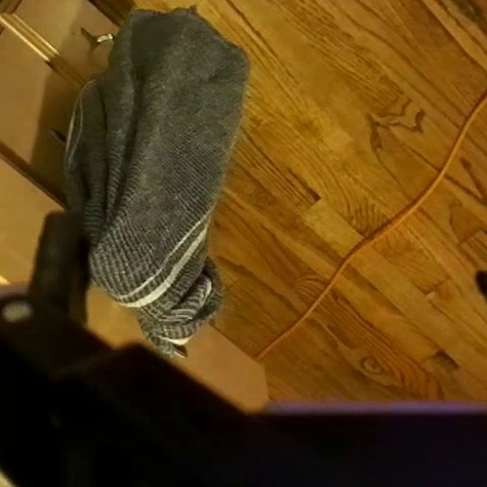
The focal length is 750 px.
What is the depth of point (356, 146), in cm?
132.5
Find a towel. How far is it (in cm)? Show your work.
Position in the image: (156, 159)
Opposite edges: (66, 168), (222, 187)
Size in the image = sqrt((222 - 66)^2 + (187 - 168)^2) = 157 px
True size: about 12.2 cm
Depth = focal length * true size / size in the image = 750 * 12.2 / 157 = 58.3 cm
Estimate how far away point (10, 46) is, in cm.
74.8
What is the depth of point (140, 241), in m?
0.479
